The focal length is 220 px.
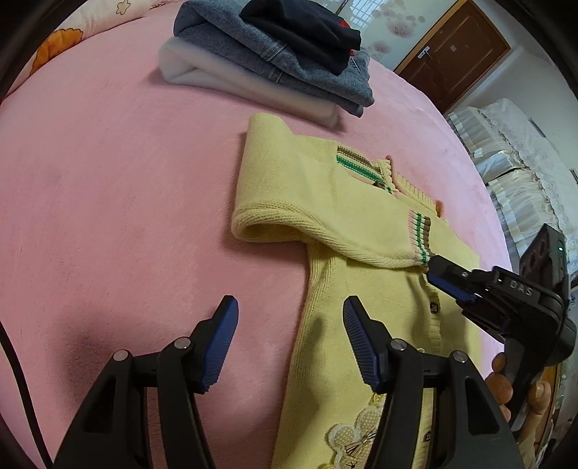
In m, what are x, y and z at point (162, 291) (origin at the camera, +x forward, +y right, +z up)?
(0.117, -0.076, -0.028)

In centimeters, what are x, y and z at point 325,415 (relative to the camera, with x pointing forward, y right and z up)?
(11.5, 2.5, -11.4)

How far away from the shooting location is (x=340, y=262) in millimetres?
161

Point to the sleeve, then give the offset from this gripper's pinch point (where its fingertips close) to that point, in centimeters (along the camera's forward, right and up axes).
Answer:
(325,213), offset (2.6, 2.7, 5.7)

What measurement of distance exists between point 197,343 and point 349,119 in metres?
0.361

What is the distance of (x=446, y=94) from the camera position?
177.0 centimetres

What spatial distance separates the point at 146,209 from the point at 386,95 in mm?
690

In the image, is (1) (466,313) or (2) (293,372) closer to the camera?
(2) (293,372)

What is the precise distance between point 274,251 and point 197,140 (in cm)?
12.4

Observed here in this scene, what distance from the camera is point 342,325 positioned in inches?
5.67

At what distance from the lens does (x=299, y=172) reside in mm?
159

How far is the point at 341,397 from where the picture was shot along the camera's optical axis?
124 millimetres

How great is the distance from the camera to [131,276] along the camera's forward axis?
11.1 centimetres

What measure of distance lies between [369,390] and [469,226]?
0.410m

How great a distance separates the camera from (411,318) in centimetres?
17.6

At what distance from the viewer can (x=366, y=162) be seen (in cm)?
22.8

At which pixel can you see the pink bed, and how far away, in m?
[119, 201], 0.124 m

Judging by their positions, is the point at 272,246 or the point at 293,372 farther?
the point at 272,246
